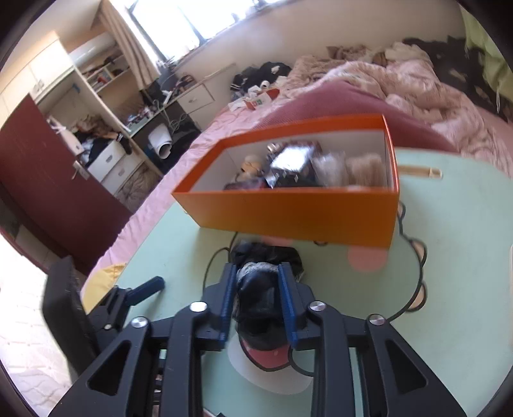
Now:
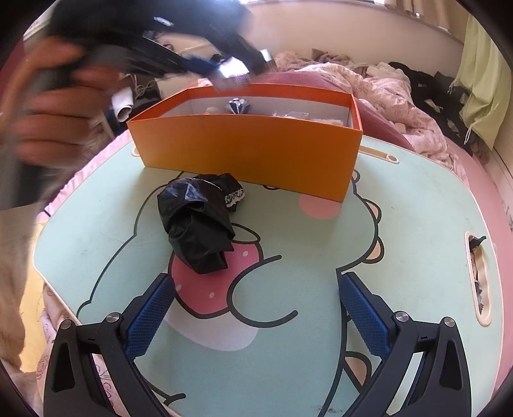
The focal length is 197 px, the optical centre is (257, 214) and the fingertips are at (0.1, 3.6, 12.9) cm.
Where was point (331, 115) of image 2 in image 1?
[367, 146]
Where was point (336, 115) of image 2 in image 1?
[372, 145]
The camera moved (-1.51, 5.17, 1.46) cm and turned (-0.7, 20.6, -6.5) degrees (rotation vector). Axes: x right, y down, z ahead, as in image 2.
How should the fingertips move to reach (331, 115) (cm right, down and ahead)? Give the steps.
Same point in image 1: (367, 146)
Lens distortion: too large to triangulate
Estimated depth ≈ 22.5 cm
Right of the camera ≈ 10.0 cm
Down from the camera ≈ -13.3 cm
From the fingertips = (right, down, depth) - fingertips = (10.0, -13.3, 22.5) - (0.1, 3.6, 12.9) = (9.9, -16.9, 9.6) cm
If I closed now, would that point be between the fingertips? no
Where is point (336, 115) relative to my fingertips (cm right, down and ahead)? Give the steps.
Same point in image 1: (372, 145)
Lens distortion: too large to triangulate
Estimated depth ≈ 22.3 cm
Right of the camera ≈ 10.6 cm
Down from the camera ≈ -13.2 cm
From the fingertips = (right, down, depth) - fingertips = (10.6, -13.2, 22.3) - (0.1, 3.6, 12.9) = (10.5, -16.8, 9.4) cm
If I closed now, would that point be between the fingertips? no
